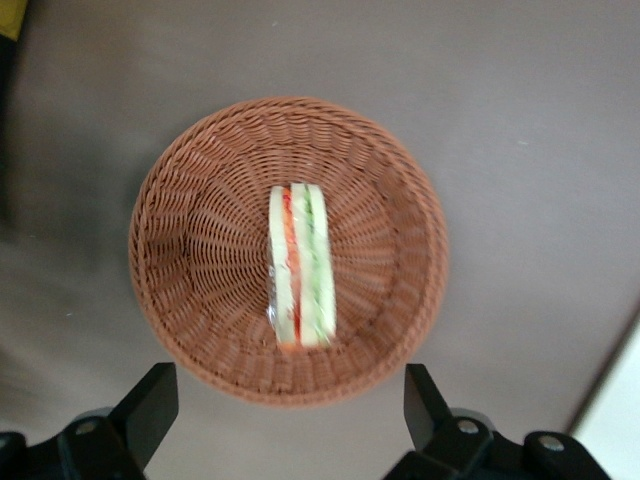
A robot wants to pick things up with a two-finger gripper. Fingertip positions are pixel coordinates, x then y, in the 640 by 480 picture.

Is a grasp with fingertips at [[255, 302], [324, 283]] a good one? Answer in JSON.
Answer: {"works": false, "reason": "slips"}

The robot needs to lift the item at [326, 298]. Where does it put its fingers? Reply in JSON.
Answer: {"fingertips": [[257, 278], [348, 274]]}

